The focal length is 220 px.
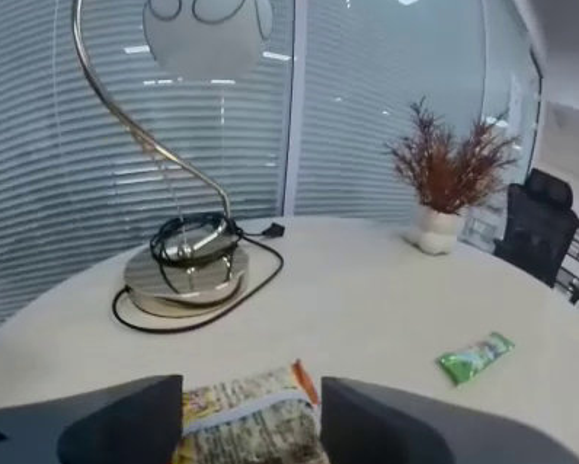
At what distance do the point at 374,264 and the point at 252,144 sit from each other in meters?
0.383

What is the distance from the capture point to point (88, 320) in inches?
5.94

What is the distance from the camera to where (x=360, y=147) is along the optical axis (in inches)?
25.67

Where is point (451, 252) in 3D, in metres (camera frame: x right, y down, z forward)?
(0.340, 0.032, 0.421)

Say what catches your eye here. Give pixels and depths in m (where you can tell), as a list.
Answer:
- green packet (473,357)
- globe lamp (198,264): 0.235 m
- orange-and-yellow snack packet (243,450): 0.065 m
- pot (438,233): 0.379 m

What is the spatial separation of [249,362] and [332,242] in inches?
11.11

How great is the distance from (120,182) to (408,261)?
582 mm

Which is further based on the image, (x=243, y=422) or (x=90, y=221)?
(x=90, y=221)

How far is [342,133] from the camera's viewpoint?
60.6 centimetres

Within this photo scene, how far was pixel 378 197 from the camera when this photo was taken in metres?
0.766

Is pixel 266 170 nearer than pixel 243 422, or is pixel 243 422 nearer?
pixel 243 422

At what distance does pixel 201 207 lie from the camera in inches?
19.97

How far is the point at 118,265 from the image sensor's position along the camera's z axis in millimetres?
254

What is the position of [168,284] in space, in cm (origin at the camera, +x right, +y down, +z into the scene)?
(-12.3, 5.2, 19.7)

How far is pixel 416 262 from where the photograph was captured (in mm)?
351

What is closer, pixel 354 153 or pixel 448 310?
pixel 448 310

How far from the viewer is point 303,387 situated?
0.115 m

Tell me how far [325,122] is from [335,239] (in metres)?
0.340
